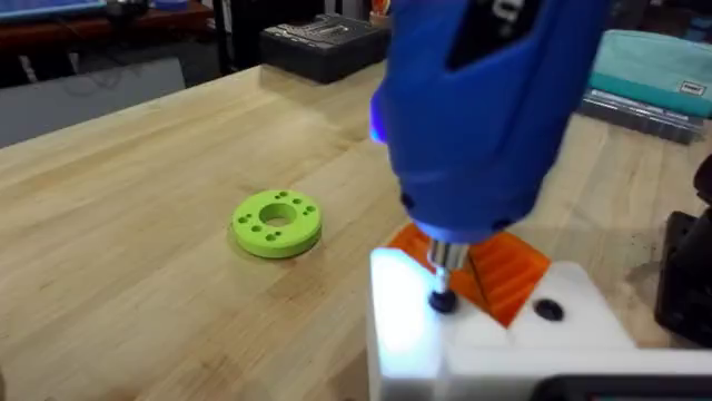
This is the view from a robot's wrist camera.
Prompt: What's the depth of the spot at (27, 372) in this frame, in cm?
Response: 28.6

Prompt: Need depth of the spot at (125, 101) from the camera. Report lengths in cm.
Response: 141.9

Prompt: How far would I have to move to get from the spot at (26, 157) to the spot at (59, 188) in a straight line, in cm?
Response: 9.0

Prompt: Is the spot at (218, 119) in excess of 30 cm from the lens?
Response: yes

